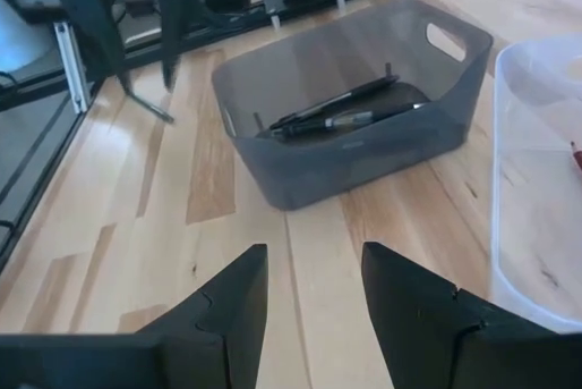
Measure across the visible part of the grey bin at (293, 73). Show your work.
Physical size ≈ 18.2 cm
Edge pixels: (234, 144), (490, 50)
Apparent size = √((490 − 234)² + (144 − 50)²) = 273 px
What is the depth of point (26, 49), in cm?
343.9
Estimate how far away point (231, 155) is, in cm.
37.6
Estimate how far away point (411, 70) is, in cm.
38.2
